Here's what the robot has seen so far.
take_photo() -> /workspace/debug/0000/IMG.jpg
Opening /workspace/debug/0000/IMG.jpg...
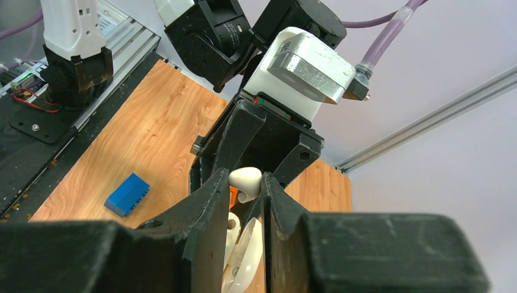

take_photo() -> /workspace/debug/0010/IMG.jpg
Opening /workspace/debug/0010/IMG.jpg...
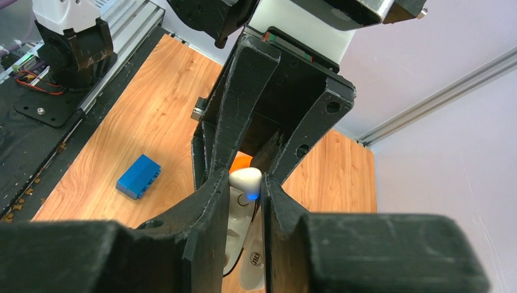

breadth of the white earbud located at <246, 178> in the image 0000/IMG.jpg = 15 millimeters.
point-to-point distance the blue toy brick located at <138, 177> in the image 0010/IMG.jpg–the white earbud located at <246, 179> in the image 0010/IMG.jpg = 357 millimeters.
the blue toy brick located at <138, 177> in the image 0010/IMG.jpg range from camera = 433 millimeters.
